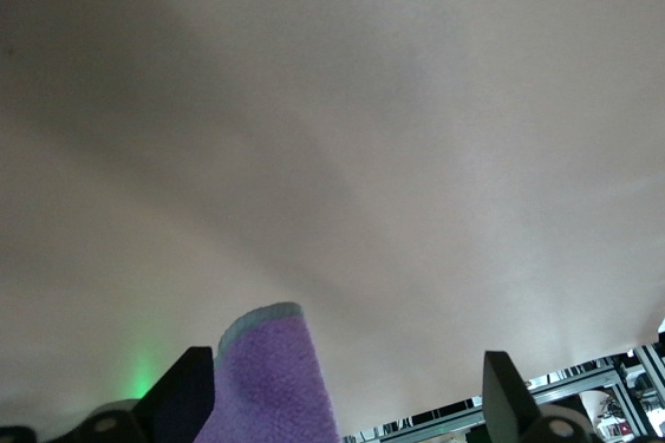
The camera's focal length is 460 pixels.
The towel located at (262, 404) — how far ahead of the fingertips along the approach axis? Reply in plain English. The towel located at (262, 404): 3.3 cm.
Say whether the arm needs to shift left or right to align with the towel located at (262, 404). Reply in plain English. Going by the photo, left.
in gripper frame, up/down to the towel located at (262, 404)? Reply in plain English. Moving 3.0 cm down aligns it.
